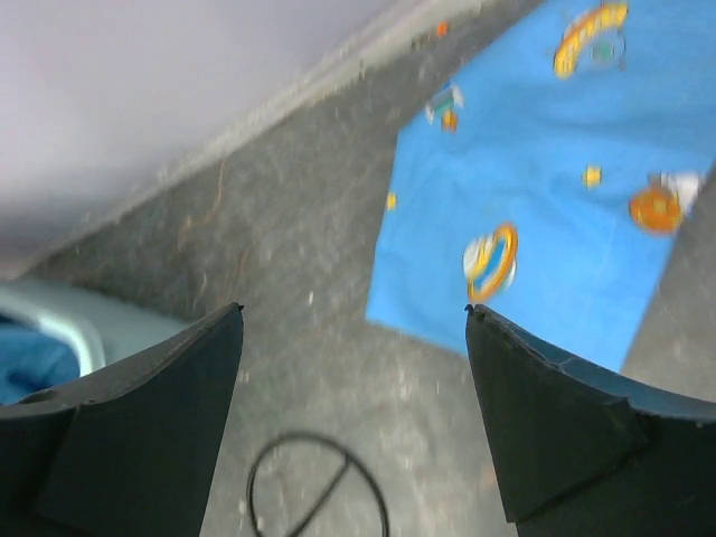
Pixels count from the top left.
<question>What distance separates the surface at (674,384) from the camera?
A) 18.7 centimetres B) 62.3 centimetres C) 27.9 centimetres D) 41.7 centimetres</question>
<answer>C) 27.9 centimetres</answer>
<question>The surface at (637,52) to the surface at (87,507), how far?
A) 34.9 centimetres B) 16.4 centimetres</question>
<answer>A) 34.9 centimetres</answer>
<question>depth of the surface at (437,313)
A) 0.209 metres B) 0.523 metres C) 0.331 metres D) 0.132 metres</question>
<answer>C) 0.331 metres</answer>
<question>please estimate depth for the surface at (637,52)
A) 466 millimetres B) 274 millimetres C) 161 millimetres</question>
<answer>B) 274 millimetres</answer>
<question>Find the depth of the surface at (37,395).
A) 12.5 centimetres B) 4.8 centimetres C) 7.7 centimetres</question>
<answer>C) 7.7 centimetres</answer>
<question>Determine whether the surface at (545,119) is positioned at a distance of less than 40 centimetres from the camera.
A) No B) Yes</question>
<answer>B) Yes</answer>
